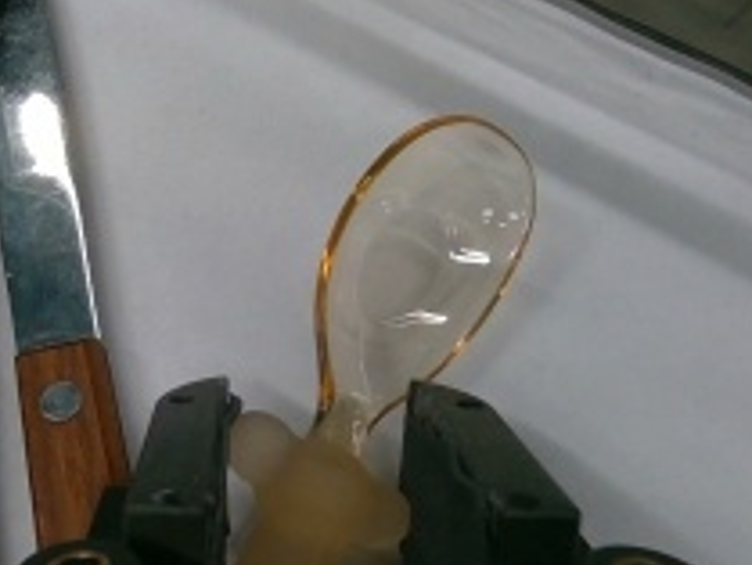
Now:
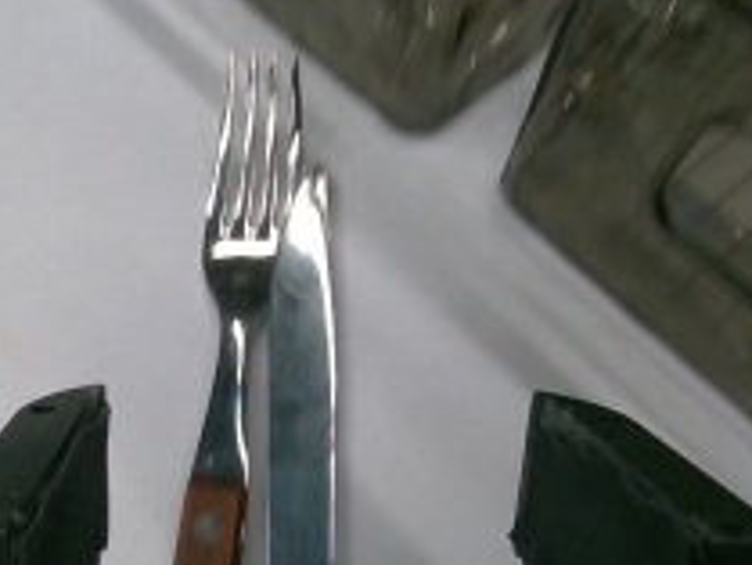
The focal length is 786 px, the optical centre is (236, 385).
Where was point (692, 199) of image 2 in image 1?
out of view
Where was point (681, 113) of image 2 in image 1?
out of view
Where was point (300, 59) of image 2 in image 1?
out of view
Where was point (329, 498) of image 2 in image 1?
[75, 214]
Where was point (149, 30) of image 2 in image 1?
out of view
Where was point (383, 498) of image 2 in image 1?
[150, 206]
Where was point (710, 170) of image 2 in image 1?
out of view
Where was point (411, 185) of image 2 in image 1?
out of view
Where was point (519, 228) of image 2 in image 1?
out of view
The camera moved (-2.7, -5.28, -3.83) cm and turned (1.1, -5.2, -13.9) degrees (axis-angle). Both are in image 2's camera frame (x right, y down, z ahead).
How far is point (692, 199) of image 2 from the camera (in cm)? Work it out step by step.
Match in image 1: out of view, so can't triangulate
Estimated depth ≈ 14.2 cm
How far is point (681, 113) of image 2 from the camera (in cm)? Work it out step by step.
Match in image 1: out of view, so can't triangulate
Estimated depth ≈ 13.2 cm
